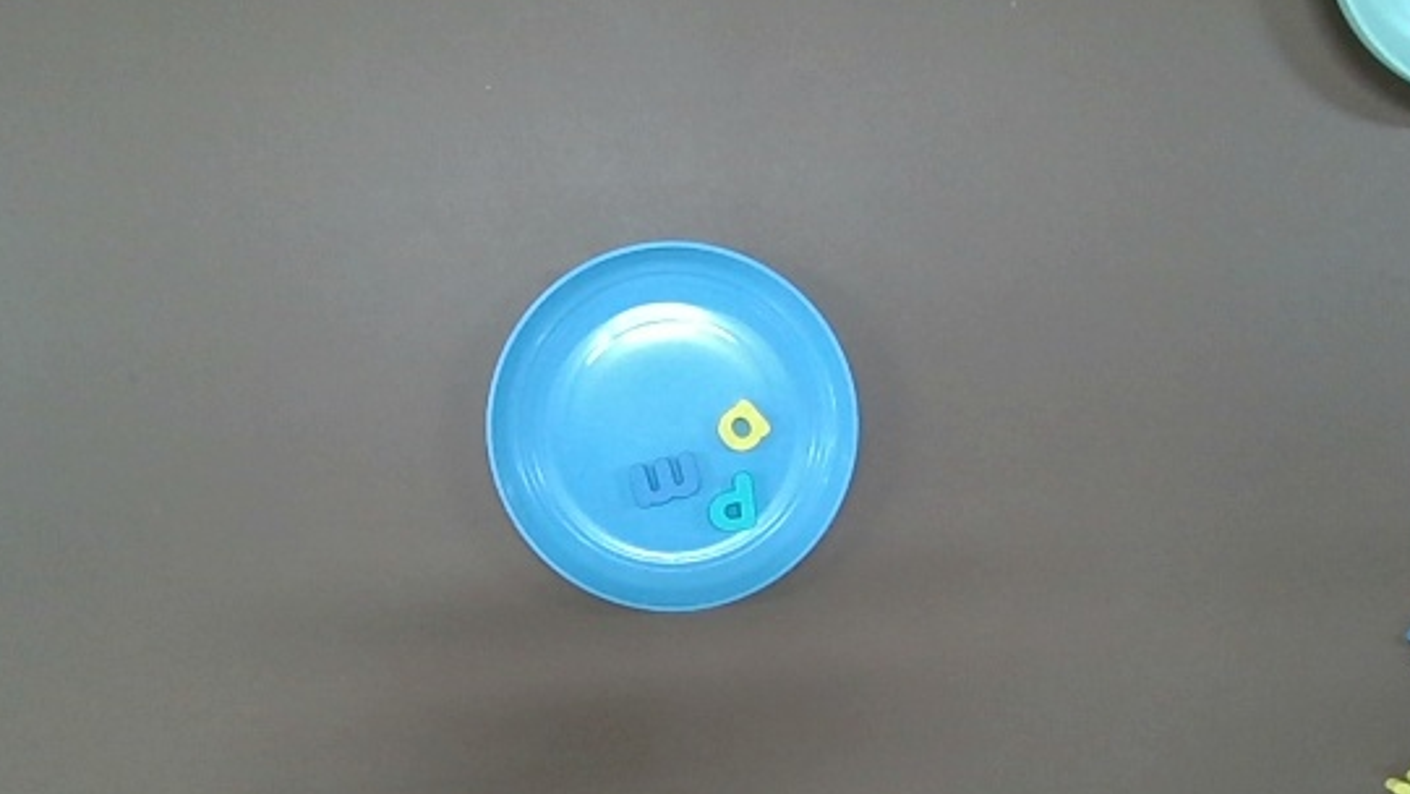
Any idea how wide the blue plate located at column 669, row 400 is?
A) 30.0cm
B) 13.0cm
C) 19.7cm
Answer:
C
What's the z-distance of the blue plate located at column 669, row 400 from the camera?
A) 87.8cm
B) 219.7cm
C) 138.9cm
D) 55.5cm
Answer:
D
